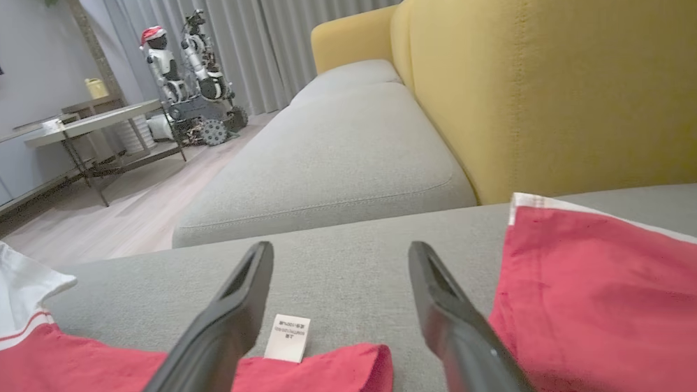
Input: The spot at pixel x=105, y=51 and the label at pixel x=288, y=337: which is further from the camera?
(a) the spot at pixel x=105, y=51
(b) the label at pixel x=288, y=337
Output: a
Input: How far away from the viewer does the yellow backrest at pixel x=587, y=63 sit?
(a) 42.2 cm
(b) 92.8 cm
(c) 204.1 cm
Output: a
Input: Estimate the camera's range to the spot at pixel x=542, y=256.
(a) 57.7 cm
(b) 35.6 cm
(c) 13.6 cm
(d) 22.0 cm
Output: d
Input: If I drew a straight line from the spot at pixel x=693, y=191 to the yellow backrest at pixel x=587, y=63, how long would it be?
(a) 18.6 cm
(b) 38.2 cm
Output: a
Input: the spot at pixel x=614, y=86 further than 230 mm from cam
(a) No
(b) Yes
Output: b
